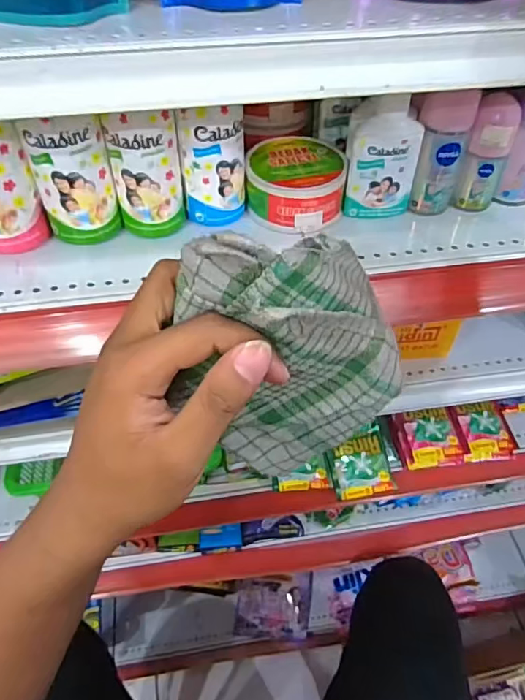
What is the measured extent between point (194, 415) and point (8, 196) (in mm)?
234

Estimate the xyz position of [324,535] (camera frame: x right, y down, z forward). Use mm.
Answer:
(94, 282, 806)

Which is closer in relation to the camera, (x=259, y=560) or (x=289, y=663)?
(x=259, y=560)

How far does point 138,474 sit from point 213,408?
4.6 cm

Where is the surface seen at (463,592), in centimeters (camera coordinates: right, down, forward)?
(40.7, 49.3, 107.4)

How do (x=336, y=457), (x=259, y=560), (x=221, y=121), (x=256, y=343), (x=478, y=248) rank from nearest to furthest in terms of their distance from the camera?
(x=256, y=343) < (x=221, y=121) < (x=478, y=248) < (x=336, y=457) < (x=259, y=560)

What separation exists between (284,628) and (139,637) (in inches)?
11.35

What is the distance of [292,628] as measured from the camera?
1056mm

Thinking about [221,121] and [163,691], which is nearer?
[221,121]

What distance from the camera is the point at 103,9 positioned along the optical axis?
0.298 meters

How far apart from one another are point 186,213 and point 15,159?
124 millimetres

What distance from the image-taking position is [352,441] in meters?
0.670

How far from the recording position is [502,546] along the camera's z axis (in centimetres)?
114.7

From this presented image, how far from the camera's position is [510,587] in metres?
1.119

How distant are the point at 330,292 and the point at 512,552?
1133 millimetres

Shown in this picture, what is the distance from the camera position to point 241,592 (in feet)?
3.572

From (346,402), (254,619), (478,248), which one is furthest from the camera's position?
(254,619)

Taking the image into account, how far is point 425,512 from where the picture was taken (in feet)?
2.709

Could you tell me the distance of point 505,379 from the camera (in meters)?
0.572

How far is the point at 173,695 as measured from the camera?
1.087m

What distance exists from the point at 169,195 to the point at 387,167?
0.165 m

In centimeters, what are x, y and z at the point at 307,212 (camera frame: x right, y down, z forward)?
(3.5, -10.5, 40.7)

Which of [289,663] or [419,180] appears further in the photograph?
[289,663]
